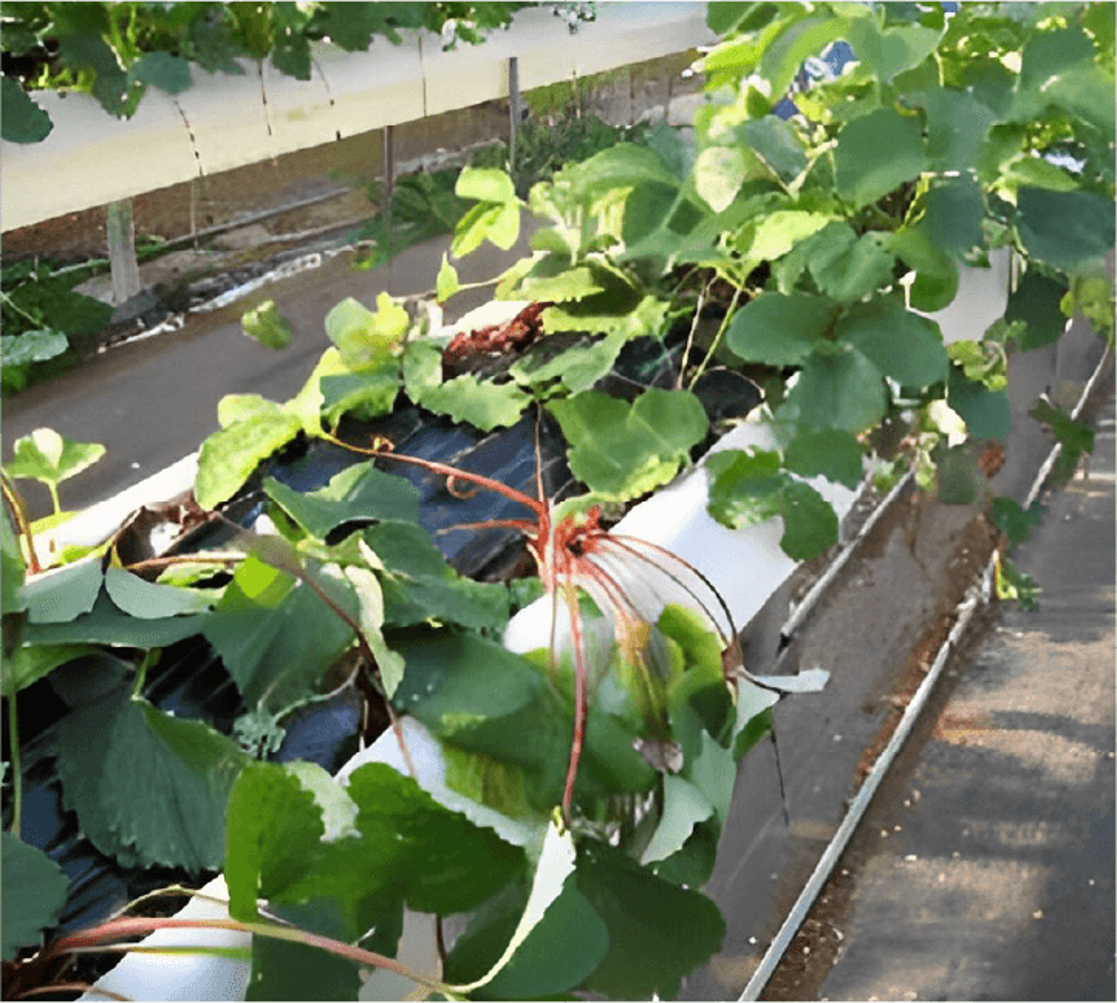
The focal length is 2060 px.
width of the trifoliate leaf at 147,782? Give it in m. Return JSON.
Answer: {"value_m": 0.097}
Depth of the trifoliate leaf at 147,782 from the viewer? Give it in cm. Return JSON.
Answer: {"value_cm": 102.8}
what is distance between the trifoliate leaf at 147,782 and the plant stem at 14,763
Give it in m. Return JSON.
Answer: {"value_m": 0.065}
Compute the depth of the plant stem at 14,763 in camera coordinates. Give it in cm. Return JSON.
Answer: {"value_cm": 101.1}
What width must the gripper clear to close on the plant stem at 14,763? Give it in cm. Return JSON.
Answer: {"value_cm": 0.5}
